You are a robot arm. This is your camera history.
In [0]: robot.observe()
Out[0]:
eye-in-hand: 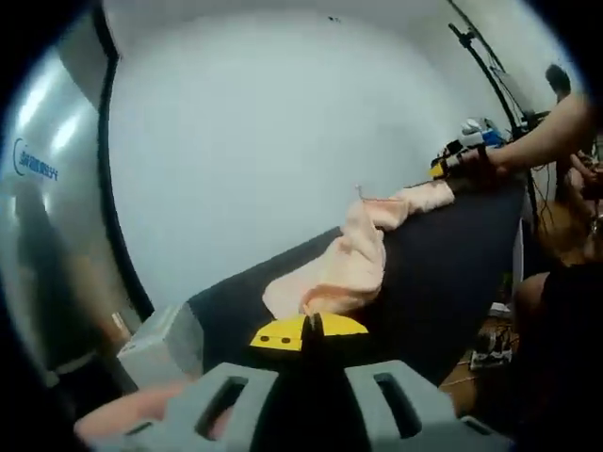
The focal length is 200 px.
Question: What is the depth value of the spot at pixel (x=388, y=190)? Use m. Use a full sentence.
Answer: Measured from the camera, the spot at pixel (x=388, y=190) is 0.936 meters away.

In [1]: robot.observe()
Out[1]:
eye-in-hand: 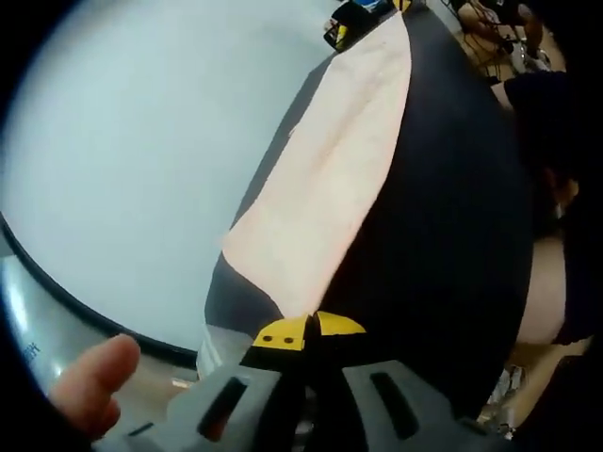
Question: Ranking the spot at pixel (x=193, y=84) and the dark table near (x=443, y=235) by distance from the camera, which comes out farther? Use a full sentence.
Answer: Of the pair the spot at pixel (x=193, y=84) and the dark table near (x=443, y=235), the one farther out is the spot at pixel (x=193, y=84).

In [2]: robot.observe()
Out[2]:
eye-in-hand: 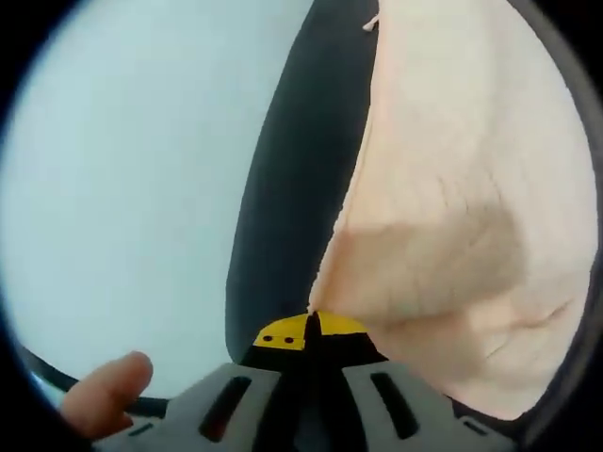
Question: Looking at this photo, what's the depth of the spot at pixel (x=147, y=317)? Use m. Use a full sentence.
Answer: In this image, the depth of the spot at pixel (x=147, y=317) is roughly 0.246 meters.

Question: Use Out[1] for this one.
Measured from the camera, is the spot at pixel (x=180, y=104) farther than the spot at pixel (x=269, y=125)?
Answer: Nope.

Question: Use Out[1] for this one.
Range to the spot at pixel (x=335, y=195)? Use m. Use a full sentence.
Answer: The scene depth at the spot at pixel (x=335, y=195) is 0.187 meters.

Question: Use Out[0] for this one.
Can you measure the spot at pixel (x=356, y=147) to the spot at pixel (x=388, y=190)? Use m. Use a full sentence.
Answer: Between the spot at pixel (x=356, y=147) and the spot at pixel (x=388, y=190), the distance is 0.269 meters.

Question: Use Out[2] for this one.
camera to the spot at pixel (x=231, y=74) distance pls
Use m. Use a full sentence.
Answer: From the lens, the spot at pixel (x=231, y=74) is about 0.294 meters away.

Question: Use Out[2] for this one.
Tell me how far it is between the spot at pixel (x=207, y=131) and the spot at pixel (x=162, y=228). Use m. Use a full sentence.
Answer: Taking depth into account, the spot at pixel (x=207, y=131) and the spot at pixel (x=162, y=228) are 0.185 meters apart.

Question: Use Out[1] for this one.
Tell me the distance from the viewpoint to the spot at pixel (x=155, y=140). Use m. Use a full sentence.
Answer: The distance from the camera to the spot at pixel (x=155, y=140) is 0.485 meters.

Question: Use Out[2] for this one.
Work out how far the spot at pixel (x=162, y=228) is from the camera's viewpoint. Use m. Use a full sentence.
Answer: Seen from the camera, the spot at pixel (x=162, y=228) lies at a depth of 0.267 meters.

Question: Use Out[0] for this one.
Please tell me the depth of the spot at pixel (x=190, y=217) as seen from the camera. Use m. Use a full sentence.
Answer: The camera sees the spot at pixel (x=190, y=217) at a depth of 0.645 meters.

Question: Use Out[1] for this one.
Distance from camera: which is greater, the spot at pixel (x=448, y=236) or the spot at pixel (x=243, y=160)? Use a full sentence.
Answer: Of the two, the spot at pixel (x=448, y=236) and the spot at pixel (x=243, y=160), the farther is the spot at pixel (x=243, y=160).

